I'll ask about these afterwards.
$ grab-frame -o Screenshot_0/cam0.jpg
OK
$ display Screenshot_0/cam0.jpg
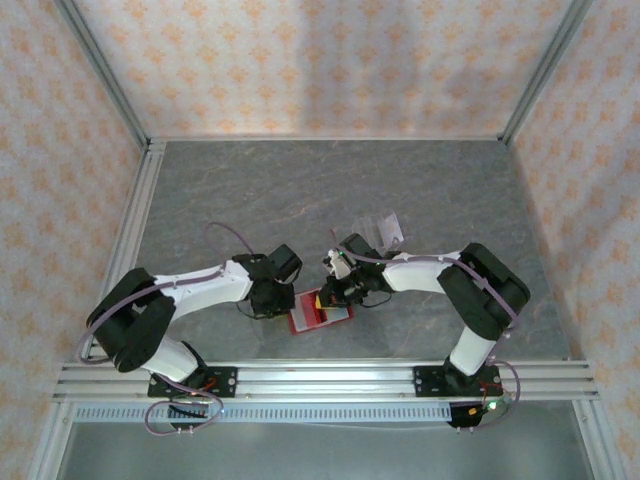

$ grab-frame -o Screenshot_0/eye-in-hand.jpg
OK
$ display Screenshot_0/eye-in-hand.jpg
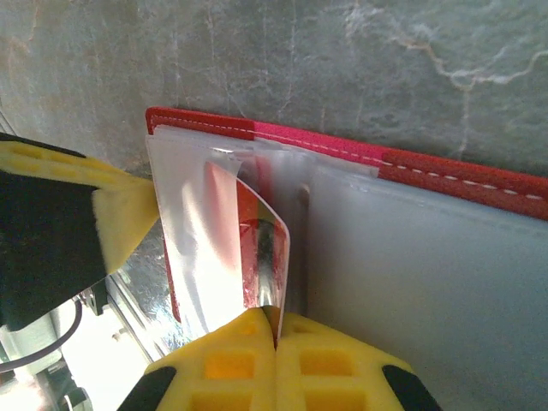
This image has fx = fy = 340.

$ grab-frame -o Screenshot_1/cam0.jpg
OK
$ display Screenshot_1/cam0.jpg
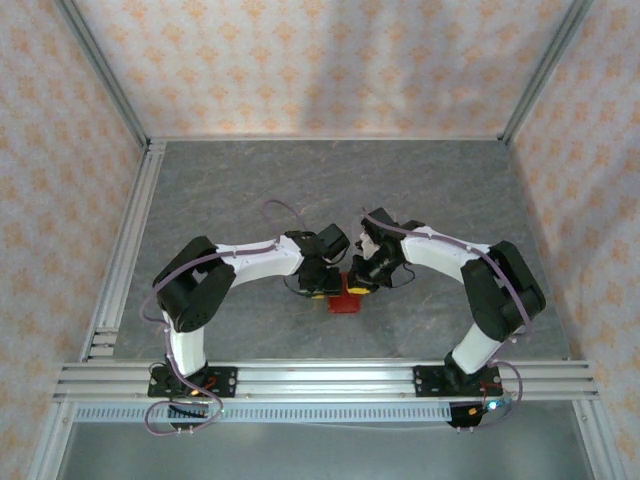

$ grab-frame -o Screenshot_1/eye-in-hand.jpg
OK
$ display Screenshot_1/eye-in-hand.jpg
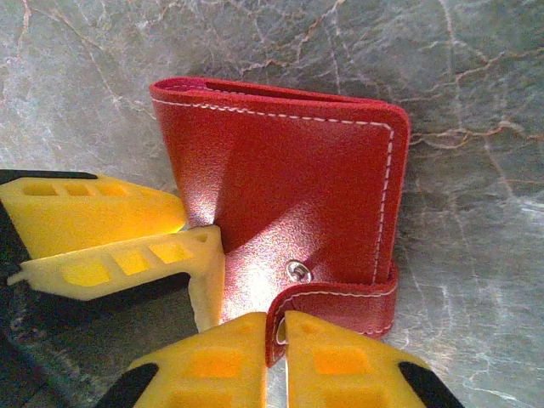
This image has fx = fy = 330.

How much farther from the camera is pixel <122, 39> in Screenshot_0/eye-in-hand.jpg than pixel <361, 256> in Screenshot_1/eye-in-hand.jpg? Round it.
0.05m
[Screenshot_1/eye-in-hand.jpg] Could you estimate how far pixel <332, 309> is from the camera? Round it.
0.10m
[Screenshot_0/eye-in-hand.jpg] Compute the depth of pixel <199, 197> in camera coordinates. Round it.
0.12m
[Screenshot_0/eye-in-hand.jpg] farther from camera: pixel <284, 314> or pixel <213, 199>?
pixel <213, 199>
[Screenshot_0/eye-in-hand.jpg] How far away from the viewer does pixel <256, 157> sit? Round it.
0.10m
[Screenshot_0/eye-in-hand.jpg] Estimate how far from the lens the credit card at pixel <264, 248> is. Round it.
0.11m
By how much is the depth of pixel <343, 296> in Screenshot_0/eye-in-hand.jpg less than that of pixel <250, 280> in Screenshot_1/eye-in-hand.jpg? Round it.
0.03m
